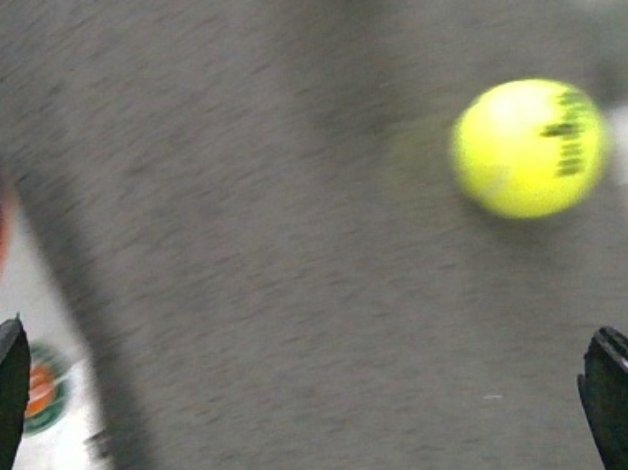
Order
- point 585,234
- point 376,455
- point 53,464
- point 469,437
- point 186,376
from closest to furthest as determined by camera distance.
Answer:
1. point 53,464
2. point 186,376
3. point 376,455
4. point 469,437
5. point 585,234

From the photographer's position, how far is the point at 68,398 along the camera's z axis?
0.747 feet

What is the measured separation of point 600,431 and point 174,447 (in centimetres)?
21.0

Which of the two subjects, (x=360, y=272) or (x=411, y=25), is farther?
(x=411, y=25)

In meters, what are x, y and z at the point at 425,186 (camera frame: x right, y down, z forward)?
(0.059, -0.027, 0.361)

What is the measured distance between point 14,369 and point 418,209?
0.28 metres

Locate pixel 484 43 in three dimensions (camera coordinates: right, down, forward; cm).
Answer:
(10.0, -11.4, 39.7)

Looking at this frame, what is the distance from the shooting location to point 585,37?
17.43 inches

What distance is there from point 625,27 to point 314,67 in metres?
0.23

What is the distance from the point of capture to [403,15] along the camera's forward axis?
37.1 cm

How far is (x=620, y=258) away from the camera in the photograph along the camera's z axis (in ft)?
1.39

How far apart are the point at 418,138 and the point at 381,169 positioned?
31 millimetres

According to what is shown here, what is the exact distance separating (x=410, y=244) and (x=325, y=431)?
104mm

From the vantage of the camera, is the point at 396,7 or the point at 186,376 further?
the point at 396,7

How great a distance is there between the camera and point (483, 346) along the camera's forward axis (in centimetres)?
36.5

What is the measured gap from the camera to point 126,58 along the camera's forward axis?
11.36 inches

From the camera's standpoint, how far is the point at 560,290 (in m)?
0.40

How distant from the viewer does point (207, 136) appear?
0.30 metres

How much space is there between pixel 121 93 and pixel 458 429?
235mm

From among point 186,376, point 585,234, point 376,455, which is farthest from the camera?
point 585,234

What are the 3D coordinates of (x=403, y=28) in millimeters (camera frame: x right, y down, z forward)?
(49, -116, 370)

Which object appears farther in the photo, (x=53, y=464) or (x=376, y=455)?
(x=376, y=455)

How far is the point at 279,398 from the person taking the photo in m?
0.30
